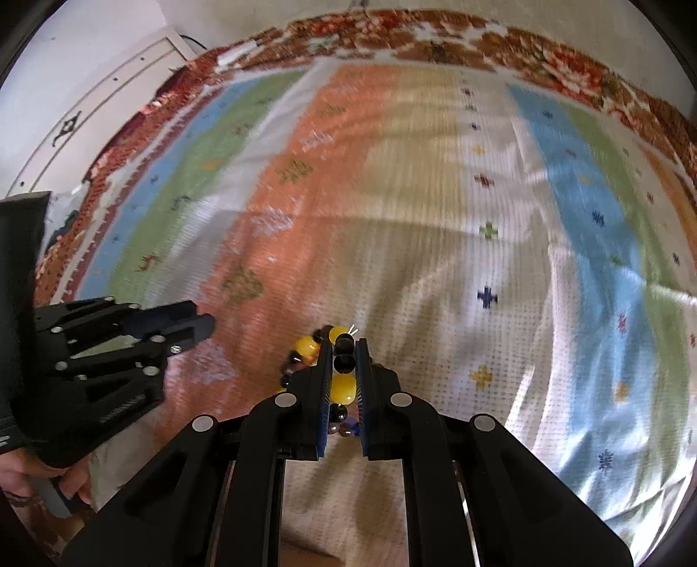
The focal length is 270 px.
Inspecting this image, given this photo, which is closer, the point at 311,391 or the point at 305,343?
the point at 311,391

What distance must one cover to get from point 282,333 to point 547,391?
7.61 inches

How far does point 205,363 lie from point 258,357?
47 millimetres

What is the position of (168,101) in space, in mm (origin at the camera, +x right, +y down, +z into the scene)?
(-541, -558, 526)

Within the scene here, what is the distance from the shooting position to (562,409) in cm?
12.5

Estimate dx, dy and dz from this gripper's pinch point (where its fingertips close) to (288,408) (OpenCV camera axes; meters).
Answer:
(-0.018, -0.001, -0.059)

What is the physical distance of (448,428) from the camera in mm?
66

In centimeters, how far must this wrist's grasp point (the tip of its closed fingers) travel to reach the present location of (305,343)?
5.7

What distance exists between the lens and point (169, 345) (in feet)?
0.395

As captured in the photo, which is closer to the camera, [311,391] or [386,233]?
[311,391]

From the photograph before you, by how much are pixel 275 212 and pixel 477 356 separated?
208 millimetres

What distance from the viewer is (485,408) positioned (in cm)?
13.8

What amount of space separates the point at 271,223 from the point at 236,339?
11.0cm

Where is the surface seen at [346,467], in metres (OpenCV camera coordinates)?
(-0.001, 0.112, 0.138)

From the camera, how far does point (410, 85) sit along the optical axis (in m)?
0.324

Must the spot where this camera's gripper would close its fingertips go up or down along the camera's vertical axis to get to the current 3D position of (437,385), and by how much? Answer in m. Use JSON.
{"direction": "down", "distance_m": 0.026}

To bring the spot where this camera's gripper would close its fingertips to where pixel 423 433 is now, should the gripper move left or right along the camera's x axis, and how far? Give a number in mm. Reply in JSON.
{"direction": "right", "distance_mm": 18}

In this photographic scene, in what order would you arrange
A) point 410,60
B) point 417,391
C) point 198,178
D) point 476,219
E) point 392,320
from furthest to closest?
point 410,60 → point 198,178 → point 476,219 → point 392,320 → point 417,391

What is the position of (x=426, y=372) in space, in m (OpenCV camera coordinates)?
(0.050, 0.054, 0.157)

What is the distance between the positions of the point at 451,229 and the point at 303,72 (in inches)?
18.58

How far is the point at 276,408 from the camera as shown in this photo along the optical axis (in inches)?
2.74

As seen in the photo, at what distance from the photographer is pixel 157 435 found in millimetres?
155

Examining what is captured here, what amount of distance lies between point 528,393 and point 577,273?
0.109 m

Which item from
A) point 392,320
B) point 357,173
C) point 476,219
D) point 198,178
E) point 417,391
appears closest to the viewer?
point 417,391

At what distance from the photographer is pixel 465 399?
0.144 metres

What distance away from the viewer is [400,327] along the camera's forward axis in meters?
0.174

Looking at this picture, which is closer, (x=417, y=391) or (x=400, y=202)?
(x=417, y=391)
